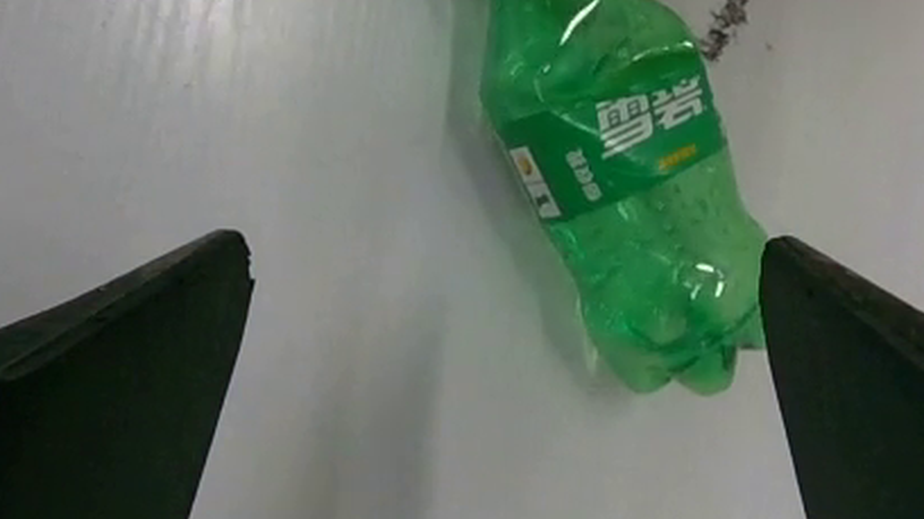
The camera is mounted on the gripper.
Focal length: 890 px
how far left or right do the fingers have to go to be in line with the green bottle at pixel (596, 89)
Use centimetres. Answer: Looks like 2.2 centimetres to the right.
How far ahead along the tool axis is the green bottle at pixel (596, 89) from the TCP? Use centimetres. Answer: I'd say 8.5 centimetres.
